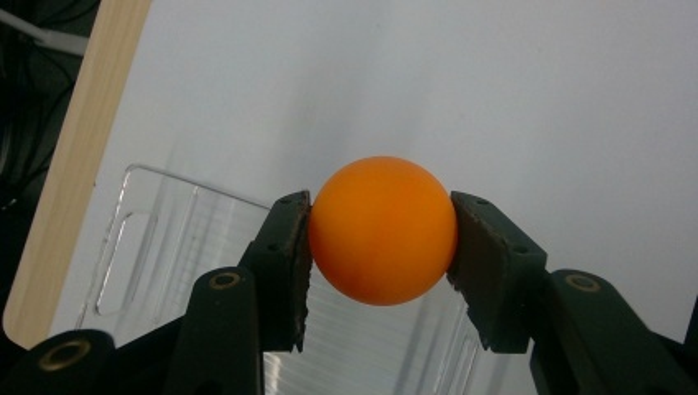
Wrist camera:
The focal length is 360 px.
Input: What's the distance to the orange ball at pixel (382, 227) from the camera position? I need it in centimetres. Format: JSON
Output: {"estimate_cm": 7.5}
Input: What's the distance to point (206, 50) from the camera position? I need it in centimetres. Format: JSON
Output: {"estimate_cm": 34.3}
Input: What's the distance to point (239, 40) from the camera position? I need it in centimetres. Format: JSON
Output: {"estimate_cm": 33.4}
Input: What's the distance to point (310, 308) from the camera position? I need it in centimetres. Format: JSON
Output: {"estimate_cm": 29.1}
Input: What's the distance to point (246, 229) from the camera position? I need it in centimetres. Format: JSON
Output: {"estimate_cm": 31.3}
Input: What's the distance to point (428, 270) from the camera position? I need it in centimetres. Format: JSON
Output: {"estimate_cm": 7.8}
